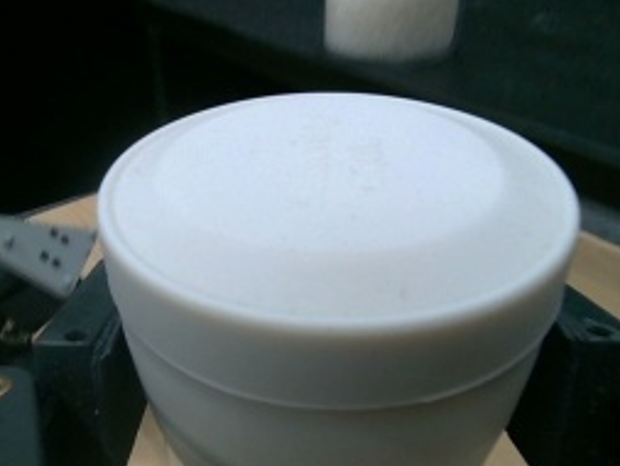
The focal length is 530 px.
Which of the two, the point at (x=79, y=212) or the point at (x=265, y=221), is further from the camera?
A) the point at (x=265, y=221) B) the point at (x=79, y=212)
Answer:
B
The point at (x=45, y=393) — depth?
A) 3.1 centimeters B) 6.5 centimeters
Answer:
B
What's the distance to the point at (x=616, y=351) from the camera position?
A) 18.1 centimeters B) 11.2 centimeters C) 6.9 centimeters D) 29.4 centimeters
Answer:
C
Tell me the distance from the viewpoint to the point at (x=317, y=234).
A) 5.7 centimeters B) 1.7 centimeters C) 3.1 centimeters D) 10.4 centimeters
Answer:
A
For this image, determine the depth of the point at (x=94, y=445).
A) 6.6 centimeters B) 4.0 centimeters
Answer:
A
Compute the depth of the point at (x=268, y=351) in camera coordinates.
A) 8.4 centimeters B) 1.6 centimeters C) 4.8 centimeters D) 2.8 centimeters
Answer:
C
